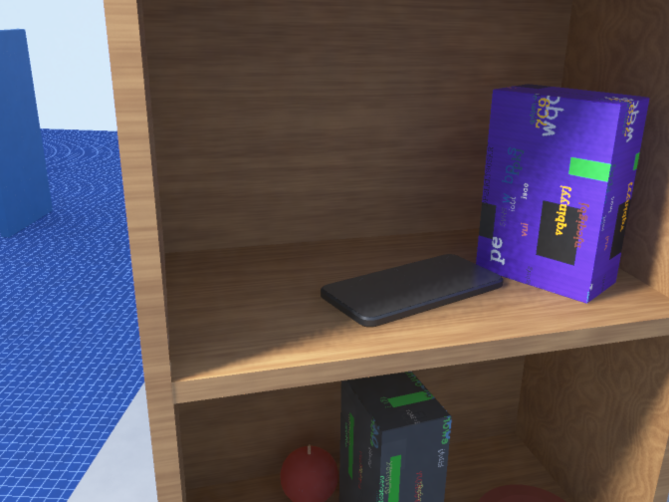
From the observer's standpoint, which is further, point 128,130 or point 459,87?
point 459,87

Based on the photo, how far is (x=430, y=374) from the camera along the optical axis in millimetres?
738

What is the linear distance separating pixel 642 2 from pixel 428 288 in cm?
29.6

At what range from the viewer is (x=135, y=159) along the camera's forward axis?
13.92 inches

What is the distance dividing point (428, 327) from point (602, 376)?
9.80 inches

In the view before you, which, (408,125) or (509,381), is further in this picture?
(509,381)

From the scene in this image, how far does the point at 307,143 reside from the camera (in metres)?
0.606

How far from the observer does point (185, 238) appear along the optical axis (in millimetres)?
609

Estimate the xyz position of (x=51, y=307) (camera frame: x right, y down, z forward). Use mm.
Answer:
(-1079, 214, 2524)

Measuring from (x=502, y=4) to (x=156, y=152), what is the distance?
34.6 cm

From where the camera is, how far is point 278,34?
22.26 inches

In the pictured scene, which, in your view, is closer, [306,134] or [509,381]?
[306,134]

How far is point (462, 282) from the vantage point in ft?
1.750

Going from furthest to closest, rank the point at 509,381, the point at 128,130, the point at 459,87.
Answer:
the point at 509,381, the point at 459,87, the point at 128,130

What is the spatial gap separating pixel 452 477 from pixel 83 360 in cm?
172.9

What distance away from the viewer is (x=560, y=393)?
27.41 inches

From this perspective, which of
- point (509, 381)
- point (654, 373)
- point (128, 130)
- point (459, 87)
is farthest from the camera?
point (509, 381)

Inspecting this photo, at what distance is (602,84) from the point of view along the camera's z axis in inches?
23.17

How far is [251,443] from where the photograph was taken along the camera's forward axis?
709 millimetres

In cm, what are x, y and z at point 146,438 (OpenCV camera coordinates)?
(-23.2, 23.2, 81.5)

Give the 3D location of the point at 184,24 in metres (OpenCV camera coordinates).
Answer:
(-0.124, -0.187, 0.544)

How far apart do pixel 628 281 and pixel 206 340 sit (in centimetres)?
36.2

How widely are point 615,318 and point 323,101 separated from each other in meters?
0.312
